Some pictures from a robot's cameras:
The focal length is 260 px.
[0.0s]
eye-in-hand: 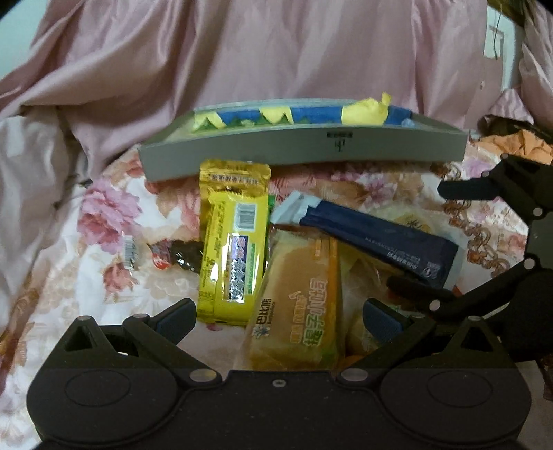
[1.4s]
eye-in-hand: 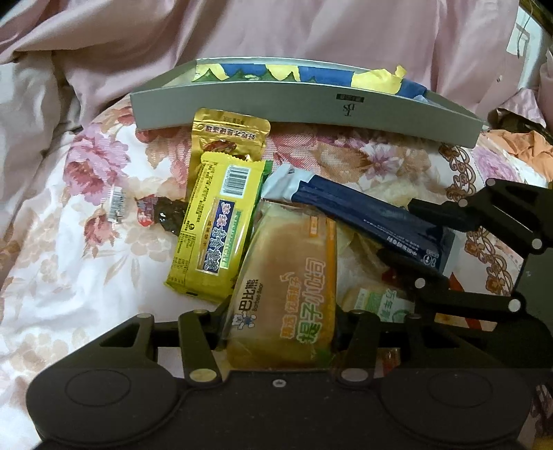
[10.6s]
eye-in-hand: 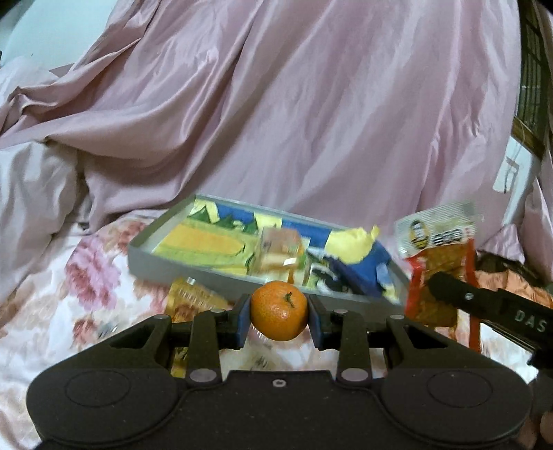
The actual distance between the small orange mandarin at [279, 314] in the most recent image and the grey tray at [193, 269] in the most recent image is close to 14.4 cm.
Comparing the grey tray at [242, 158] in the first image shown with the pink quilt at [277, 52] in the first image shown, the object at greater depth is the pink quilt.
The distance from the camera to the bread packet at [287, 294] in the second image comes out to 11.1 cm.
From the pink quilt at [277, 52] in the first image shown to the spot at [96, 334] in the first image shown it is 55.4 cm.
